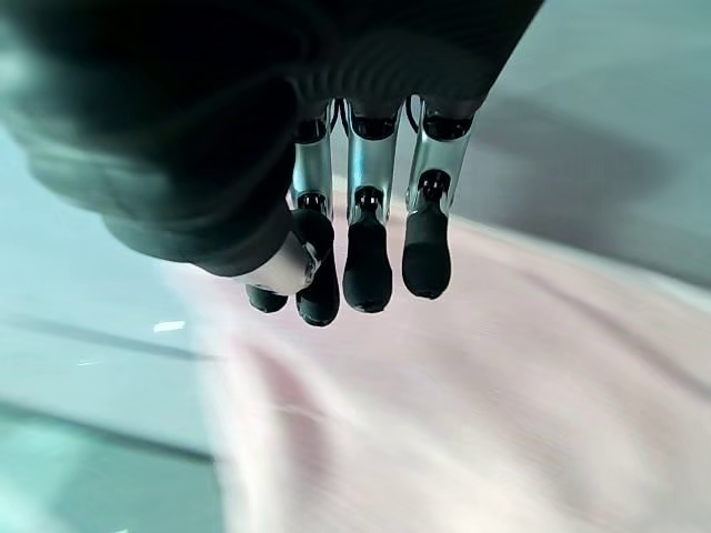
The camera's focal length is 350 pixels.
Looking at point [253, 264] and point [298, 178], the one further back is point [298, 178].
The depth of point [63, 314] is 33.4 centimeters.
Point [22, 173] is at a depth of 28.2 centimeters.
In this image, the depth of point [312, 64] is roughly 6.3 centimeters.
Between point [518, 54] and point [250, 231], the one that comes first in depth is point [250, 231].
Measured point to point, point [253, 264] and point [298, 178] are 4.9 centimeters apart.
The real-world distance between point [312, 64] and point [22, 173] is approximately 33.5 centimeters.
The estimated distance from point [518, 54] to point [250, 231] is 21.0 centimeters.
